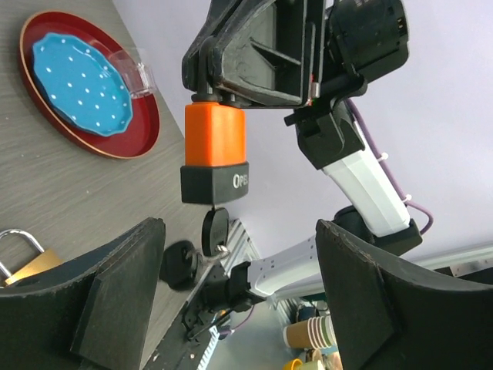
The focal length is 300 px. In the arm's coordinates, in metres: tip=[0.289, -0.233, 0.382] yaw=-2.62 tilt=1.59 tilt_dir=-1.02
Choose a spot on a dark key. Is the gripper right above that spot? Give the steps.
Dark key: pixel (214, 227)
Going straight down, the gripper lands at: (224, 229)
Gap right in the image: about -0.009 m
Gap up in the image: about -0.003 m
Image right, in the arm's axes = (cos(yaw), sin(yaw)) = (cos(-2.62), sin(-2.62)) = (-0.867, -0.498)
Image up, in the arm's axes = (-sin(yaw), cos(yaw)) = (0.498, -0.867)
Move = gap right * image right + gap up * image up = -0.009 * (-0.867, -0.498) + (-0.003) * (0.498, -0.867) = (0.006, 0.007) m
Goal = tip + move = (0.289, -0.233) + (0.006, 0.007) = (0.295, -0.226) m
Distance to move = sqrt(0.006^2 + 0.007^2) = 0.009 m
Lined up (within 0.02 m)? 0.009 < 0.02, so yes
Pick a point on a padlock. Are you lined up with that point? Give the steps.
Padlock: pixel (47, 260)
Going straight down, the gripper lands at: (224, 229)
Gap right in the image: about 0.062 m (measured parallel to the ground, though from here the point appears left of the landing spot)
Gap up in the image: about 0.111 m (measured parallel to the ground, though from here the point appears below the landing spot)
Image right, in the arm's axes = (cos(yaw), sin(yaw)) = (cos(-2.62), sin(-2.62)) = (-0.867, -0.498)
Image up, in the arm's axes = (-sin(yaw), cos(yaw)) = (0.498, -0.867)
Move = gap right * image right + gap up * image up = 0.062 * (-0.867, -0.498) + 0.111 * (0.498, -0.867) = (0.002, -0.127) m
Goal = tip + move = (0.289, -0.233) + (0.002, -0.127) = (0.291, -0.360) m
Distance to move = sqrt(0.002^2 + (-0.127)^2) = 0.127 m
Lined up (within 0.02 m)? 0.127 >= 0.02, so no
